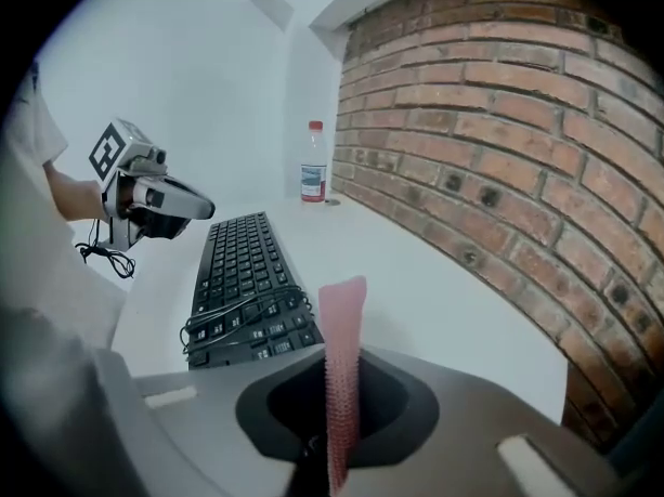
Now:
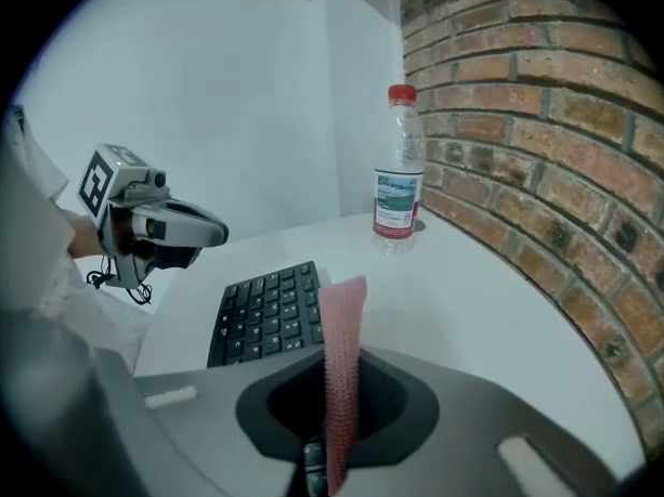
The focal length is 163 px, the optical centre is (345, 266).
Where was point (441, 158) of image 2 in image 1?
[353, 160]
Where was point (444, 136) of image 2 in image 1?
[355, 146]
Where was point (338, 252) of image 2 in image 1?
[280, 213]
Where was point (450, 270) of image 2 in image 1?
[345, 220]
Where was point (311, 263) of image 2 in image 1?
[264, 214]
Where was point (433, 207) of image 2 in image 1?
[349, 193]
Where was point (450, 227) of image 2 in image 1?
[357, 204]
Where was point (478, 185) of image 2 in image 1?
[371, 175]
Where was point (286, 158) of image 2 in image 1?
[248, 156]
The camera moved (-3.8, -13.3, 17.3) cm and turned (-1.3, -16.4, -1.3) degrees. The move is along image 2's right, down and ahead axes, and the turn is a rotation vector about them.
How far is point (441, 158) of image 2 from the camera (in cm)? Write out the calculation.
Same point in image 1: (353, 160)
Lens distortion: too large to triangulate
Estimated depth ≈ 29.5 cm
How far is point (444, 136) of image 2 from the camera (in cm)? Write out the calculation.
Same point in image 1: (355, 146)
Lens distortion: too large to triangulate
Estimated depth ≈ 26.3 cm
